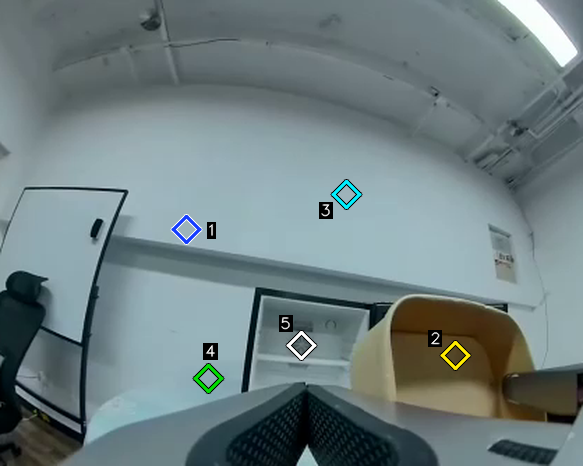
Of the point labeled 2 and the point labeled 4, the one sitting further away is the point labeled 4.
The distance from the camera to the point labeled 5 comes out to 77.4 cm.
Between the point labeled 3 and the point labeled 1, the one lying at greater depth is the point labeled 3.
